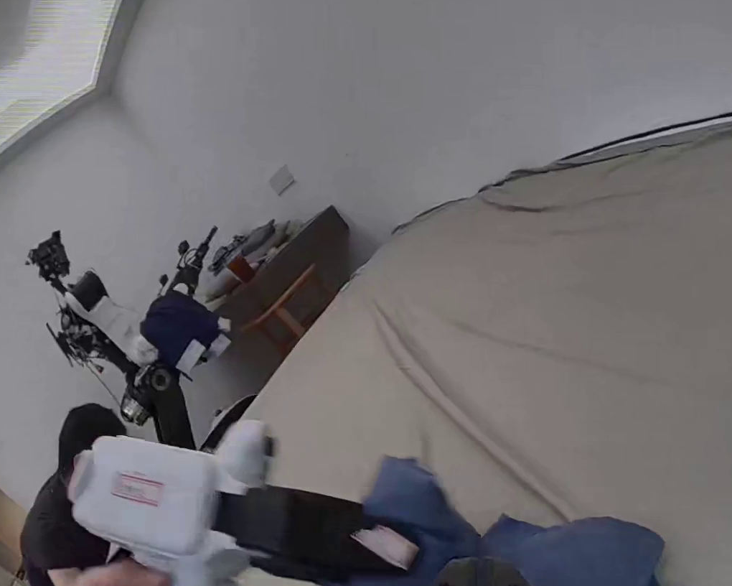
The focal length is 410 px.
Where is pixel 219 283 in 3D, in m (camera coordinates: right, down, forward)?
(-0.696, -0.071, 1.918)

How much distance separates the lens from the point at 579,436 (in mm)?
359

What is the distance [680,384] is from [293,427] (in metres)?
0.739

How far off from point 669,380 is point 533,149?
3.596 ft

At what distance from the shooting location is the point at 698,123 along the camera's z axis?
84.5 cm

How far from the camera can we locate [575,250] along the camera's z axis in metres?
0.675

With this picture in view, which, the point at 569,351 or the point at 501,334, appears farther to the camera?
the point at 501,334

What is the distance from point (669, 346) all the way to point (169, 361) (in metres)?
1.512

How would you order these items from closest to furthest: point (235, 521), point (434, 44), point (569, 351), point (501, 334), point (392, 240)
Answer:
point (235, 521), point (569, 351), point (501, 334), point (434, 44), point (392, 240)

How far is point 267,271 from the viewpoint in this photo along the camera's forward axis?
1653mm

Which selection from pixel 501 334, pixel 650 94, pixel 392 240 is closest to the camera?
pixel 501 334

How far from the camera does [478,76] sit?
119.8 centimetres

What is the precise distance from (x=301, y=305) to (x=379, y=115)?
79.8 cm

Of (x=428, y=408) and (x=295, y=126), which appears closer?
(x=428, y=408)

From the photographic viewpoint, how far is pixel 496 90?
1.196 meters

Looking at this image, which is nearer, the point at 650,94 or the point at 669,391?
the point at 669,391

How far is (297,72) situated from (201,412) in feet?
5.364

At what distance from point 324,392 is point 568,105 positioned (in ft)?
3.508

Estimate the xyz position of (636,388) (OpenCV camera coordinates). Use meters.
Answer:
(0.284, 0.091, 0.357)

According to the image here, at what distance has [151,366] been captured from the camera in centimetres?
142.9

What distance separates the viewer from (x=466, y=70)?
47.63 inches

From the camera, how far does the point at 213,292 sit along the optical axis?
197.2 cm

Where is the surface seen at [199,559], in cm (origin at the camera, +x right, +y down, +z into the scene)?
(-10.3, 13.6, 18.6)
